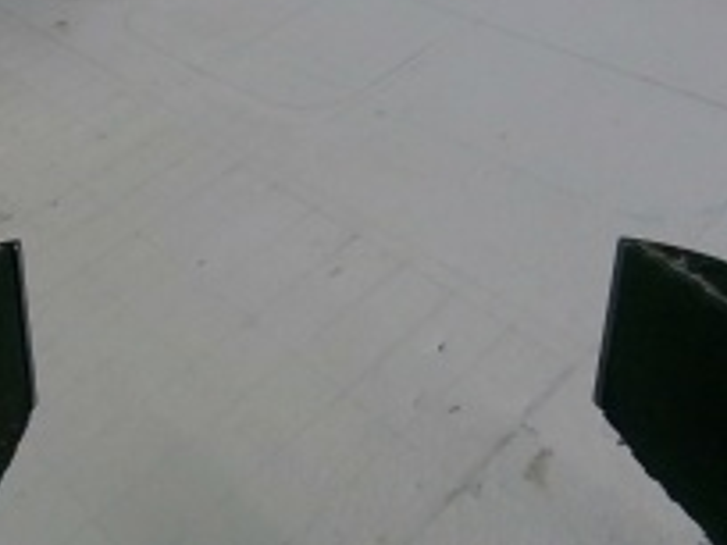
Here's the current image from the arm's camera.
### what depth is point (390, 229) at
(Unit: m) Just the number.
0.258

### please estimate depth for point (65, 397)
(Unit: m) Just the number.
0.212

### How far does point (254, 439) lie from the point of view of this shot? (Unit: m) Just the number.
0.203

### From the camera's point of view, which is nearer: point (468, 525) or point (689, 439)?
point (689, 439)

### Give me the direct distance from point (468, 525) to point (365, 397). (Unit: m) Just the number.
0.043

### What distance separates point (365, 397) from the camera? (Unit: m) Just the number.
0.213

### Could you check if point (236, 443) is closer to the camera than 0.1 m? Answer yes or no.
No

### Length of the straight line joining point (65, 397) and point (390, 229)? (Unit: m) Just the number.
0.115

